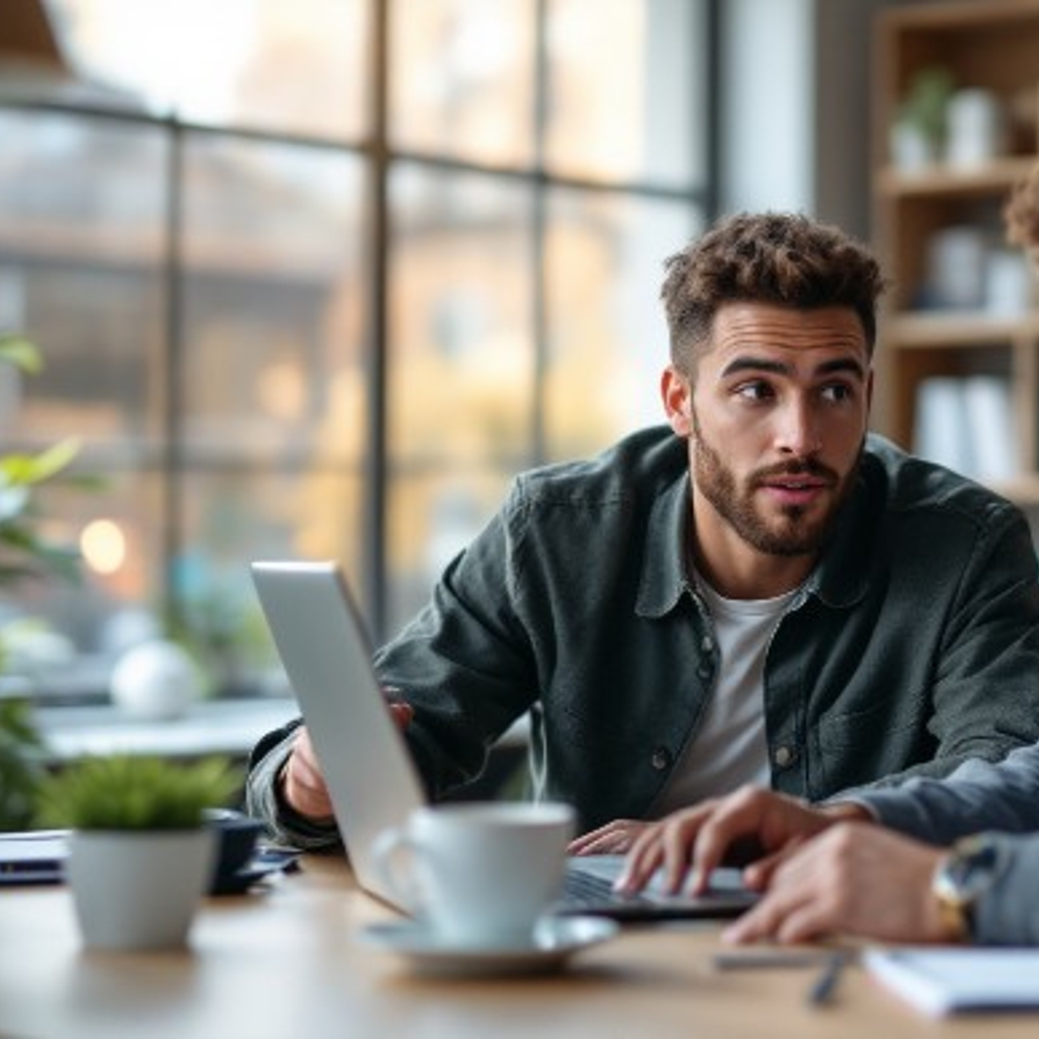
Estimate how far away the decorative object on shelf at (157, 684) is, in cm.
469.1
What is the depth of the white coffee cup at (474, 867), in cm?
151.4
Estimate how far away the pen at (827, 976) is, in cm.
143.3
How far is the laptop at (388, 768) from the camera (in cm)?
176.5
